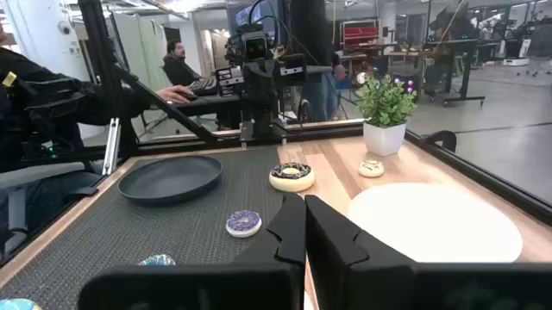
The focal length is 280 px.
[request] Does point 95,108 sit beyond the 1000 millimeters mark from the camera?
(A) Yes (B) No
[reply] B
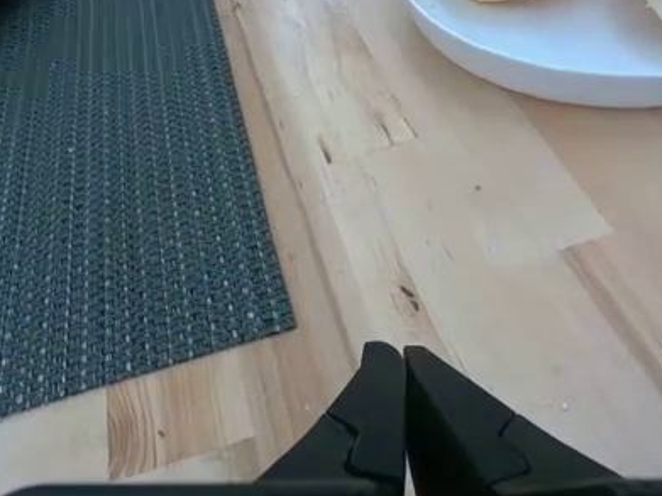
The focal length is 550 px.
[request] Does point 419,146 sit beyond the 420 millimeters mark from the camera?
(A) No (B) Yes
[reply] A
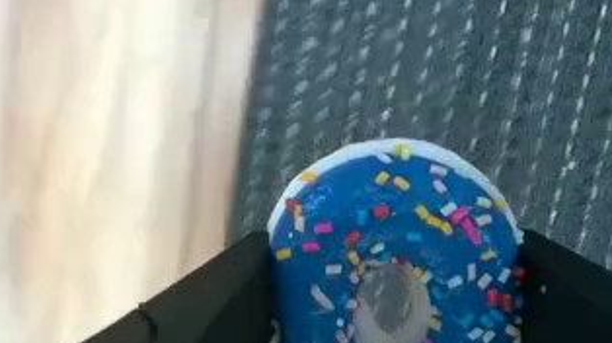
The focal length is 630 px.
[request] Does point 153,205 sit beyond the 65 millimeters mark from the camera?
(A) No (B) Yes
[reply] B
